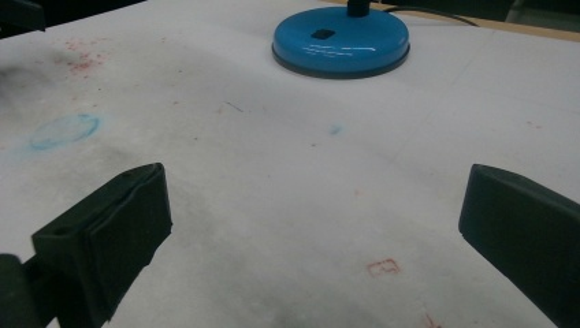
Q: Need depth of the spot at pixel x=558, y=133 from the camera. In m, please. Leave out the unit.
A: 0.200
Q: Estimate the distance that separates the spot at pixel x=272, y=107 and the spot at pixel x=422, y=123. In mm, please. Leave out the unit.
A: 115
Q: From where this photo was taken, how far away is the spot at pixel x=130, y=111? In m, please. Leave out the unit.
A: 0.248
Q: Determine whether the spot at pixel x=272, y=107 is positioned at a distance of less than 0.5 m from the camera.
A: yep
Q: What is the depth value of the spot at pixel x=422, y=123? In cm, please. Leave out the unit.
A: 21.6
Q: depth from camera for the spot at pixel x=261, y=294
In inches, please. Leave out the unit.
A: 5.1
